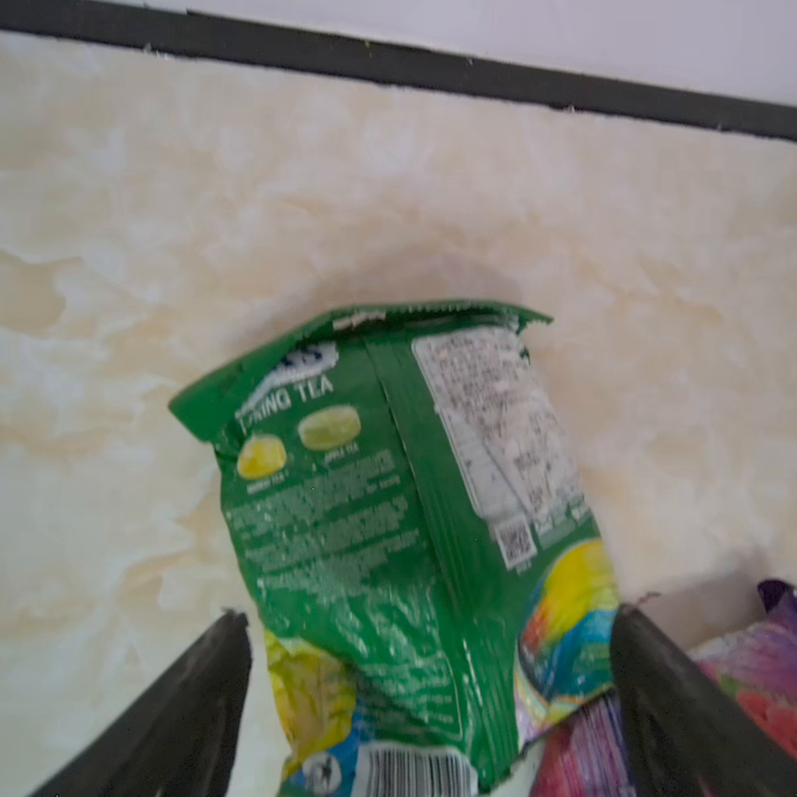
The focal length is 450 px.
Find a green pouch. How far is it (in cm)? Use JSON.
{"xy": [425, 562], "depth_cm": 12.8}
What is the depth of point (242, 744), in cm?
14.7
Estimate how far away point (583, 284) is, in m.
0.20
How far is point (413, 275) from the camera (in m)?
0.19
